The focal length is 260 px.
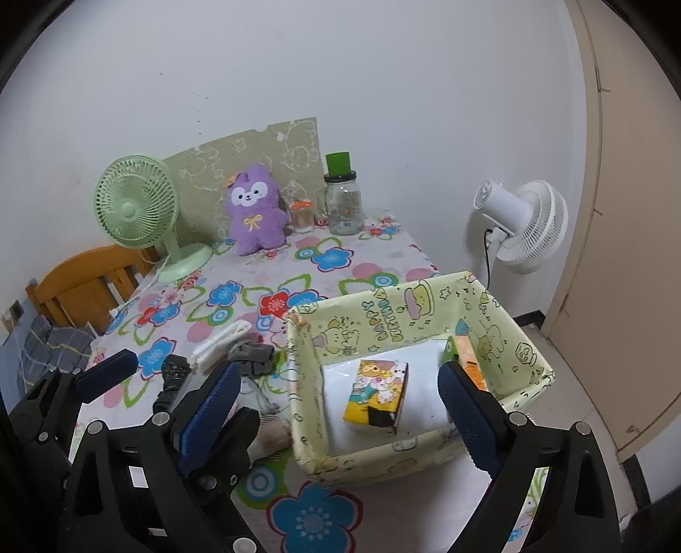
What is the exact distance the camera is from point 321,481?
0.400 ft

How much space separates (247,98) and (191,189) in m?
0.288

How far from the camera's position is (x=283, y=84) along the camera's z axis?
482 mm

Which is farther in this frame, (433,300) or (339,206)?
(339,206)

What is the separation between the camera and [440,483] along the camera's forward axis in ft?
0.569

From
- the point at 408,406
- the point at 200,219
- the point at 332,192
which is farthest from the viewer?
the point at 200,219

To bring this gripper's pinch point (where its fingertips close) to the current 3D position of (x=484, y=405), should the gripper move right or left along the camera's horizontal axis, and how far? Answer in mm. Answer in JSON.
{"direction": "right", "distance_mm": 48}

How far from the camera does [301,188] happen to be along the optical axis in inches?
25.61

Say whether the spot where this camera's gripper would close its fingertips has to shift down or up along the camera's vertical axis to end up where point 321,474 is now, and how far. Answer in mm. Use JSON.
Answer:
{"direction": "down", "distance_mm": 67}

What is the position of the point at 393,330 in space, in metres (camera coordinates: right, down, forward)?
(0.059, 0.041, 0.273)

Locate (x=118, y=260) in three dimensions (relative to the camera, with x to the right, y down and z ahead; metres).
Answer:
(-0.713, -0.099, 0.623)

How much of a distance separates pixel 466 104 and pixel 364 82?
0.984 ft

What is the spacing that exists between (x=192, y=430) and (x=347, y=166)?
54.4 cm

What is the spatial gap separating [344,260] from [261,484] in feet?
1.311

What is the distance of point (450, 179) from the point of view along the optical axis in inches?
26.47

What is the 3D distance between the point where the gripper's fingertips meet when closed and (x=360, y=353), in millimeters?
158

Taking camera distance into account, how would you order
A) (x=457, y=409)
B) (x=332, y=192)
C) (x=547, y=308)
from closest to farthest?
(x=457, y=409) → (x=332, y=192) → (x=547, y=308)

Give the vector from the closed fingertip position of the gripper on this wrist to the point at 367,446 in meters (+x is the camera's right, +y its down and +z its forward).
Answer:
(0.026, 0.107, 0.083)

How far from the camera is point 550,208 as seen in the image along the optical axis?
464 millimetres

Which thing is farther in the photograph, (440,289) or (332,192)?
(332,192)

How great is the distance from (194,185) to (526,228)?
2.947 ft

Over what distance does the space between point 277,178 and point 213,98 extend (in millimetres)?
291

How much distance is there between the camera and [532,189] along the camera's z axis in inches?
21.65

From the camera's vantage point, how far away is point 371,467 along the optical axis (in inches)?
4.93

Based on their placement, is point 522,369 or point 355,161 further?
point 355,161

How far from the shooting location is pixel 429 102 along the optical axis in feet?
1.760

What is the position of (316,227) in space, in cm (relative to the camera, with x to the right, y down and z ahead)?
(-5.5, -16.2, 65.2)
